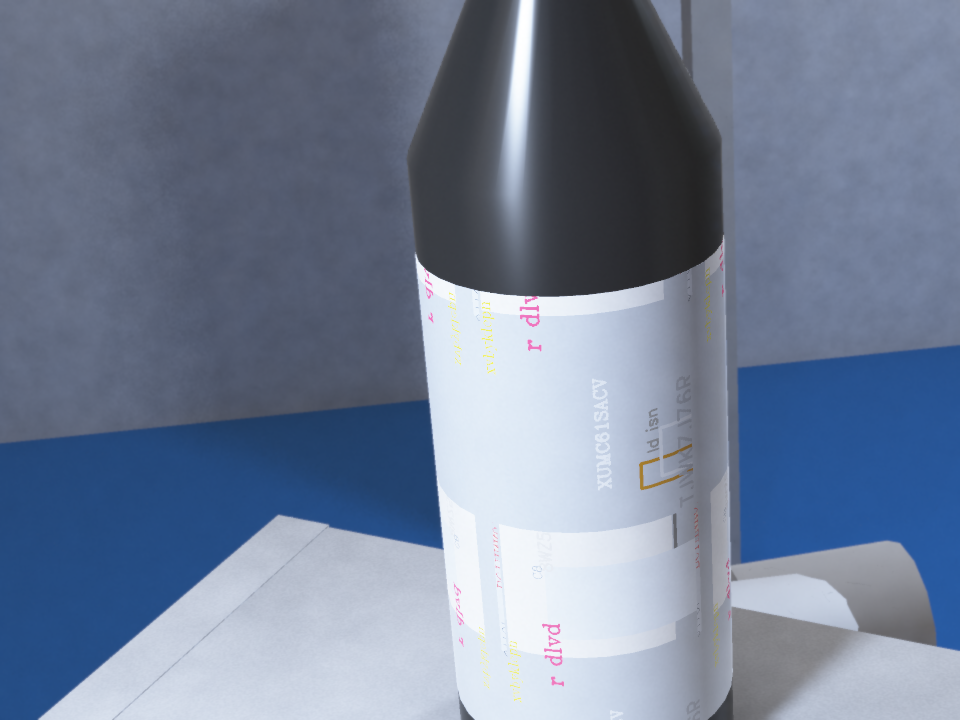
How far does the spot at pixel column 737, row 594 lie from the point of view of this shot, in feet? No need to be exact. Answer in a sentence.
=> I'd say 3ft.
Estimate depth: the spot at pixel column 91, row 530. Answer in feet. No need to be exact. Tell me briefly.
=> Close to 11ft.
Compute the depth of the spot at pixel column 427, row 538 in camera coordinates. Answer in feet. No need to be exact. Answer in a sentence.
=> That's 11ft.
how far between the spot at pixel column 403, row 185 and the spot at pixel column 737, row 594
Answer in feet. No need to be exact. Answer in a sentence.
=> I'd say 9ft.
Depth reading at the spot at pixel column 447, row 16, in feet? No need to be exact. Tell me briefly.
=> Approximately 12ft.
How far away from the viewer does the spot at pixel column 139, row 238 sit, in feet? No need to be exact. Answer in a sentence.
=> I'd say 12ft.
